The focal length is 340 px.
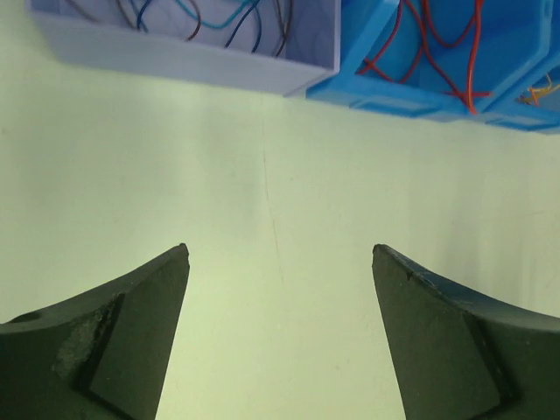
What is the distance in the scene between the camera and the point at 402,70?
331mm

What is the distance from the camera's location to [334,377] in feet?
1.04

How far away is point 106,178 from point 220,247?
9.5 centimetres

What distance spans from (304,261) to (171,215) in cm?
11.8

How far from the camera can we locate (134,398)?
9.5 cm

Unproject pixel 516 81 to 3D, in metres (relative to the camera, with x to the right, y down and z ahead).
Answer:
(0.197, -0.105, 0.283)

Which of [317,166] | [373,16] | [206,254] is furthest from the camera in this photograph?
[317,166]

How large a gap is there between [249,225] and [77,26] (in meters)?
0.17

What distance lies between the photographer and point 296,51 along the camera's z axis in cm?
26.9

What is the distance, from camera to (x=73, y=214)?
22.4 centimetres

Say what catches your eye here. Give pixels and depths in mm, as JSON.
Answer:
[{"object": "lavender bin", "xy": [175, 58], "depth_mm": 204}]

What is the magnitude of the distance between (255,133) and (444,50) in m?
0.21

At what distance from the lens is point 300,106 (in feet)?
0.94

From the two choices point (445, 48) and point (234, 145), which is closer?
point (234, 145)

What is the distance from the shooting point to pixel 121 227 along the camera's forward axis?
236mm

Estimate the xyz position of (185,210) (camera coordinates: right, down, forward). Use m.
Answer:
(-0.073, 0.002, 0.253)

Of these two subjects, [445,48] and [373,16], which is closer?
[373,16]

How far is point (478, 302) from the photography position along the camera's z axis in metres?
0.08
